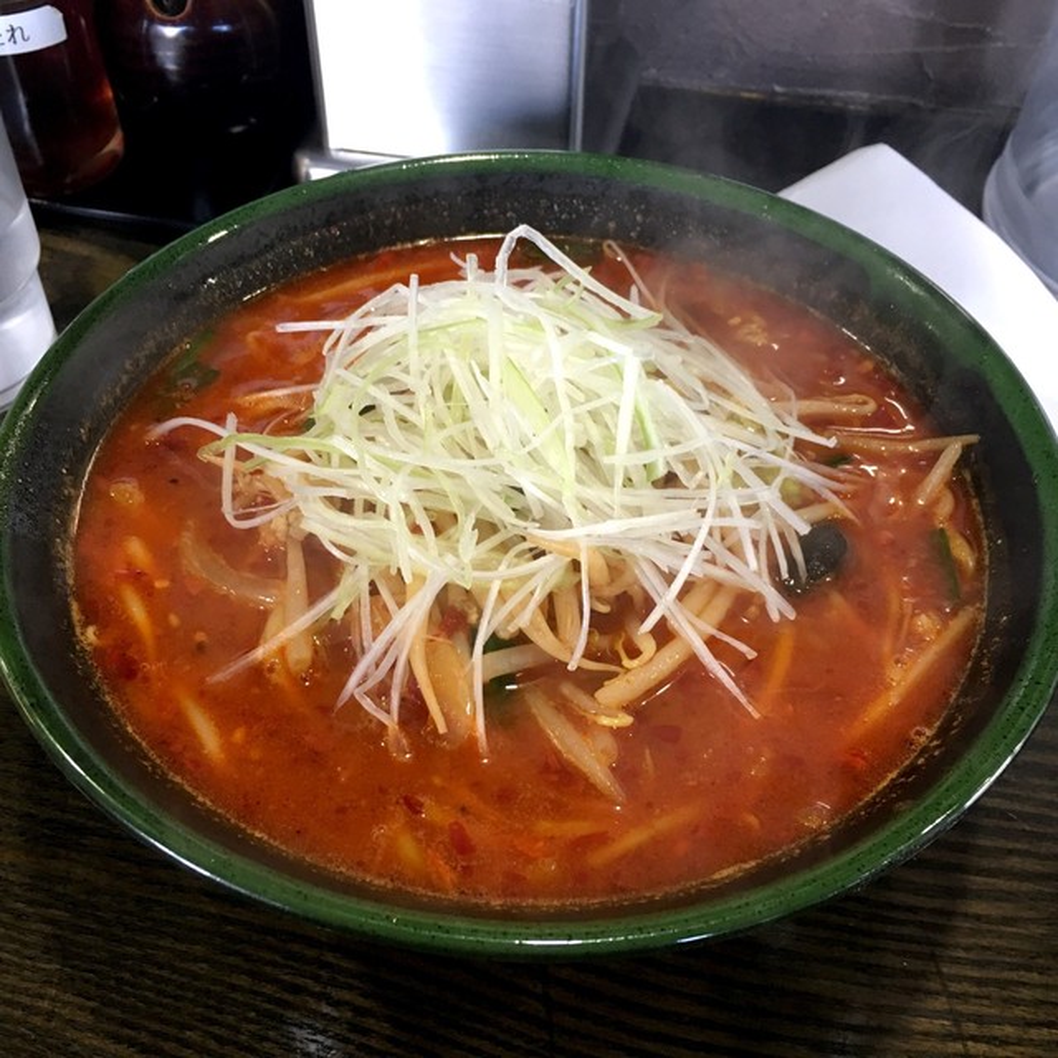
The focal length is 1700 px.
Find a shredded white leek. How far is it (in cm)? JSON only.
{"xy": [524, 460], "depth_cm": 33.1}
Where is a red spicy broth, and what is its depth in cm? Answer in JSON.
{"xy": [524, 786], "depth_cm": 31.1}
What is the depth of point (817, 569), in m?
0.340
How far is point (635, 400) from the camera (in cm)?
33.8
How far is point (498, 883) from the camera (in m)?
0.298
